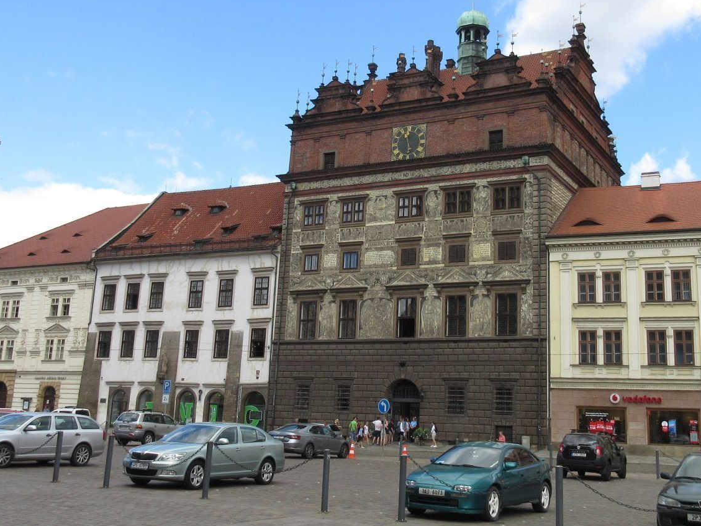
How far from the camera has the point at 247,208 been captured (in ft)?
187

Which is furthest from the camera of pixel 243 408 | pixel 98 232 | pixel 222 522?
pixel 98 232

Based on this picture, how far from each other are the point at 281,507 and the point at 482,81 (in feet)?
113

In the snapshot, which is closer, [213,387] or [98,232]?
[213,387]

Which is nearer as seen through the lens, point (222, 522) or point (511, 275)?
point (222, 522)

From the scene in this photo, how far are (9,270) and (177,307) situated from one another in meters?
14.4

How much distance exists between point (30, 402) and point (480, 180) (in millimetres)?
33375

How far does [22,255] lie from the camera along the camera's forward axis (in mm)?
61655

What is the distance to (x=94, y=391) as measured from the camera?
180 ft

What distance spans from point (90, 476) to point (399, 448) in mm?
22593

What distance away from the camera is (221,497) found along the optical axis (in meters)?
19.2

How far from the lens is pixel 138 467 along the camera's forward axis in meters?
20.0

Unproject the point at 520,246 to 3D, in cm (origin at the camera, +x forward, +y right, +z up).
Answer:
(4383, 891, 85)

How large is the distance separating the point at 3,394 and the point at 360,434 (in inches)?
1096

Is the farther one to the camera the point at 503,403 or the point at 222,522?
the point at 503,403

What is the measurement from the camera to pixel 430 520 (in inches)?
645

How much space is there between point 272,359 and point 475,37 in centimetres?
2713

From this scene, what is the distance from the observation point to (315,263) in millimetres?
49934

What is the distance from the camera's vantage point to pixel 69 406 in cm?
5471

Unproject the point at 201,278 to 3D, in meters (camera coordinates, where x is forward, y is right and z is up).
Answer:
(53.64, -9.30, -0.94)

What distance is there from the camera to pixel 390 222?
157ft

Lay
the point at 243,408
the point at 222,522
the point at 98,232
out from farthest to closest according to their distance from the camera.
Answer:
the point at 98,232, the point at 243,408, the point at 222,522

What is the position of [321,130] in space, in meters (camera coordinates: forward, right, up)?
(51.63, -1.74, 8.16)
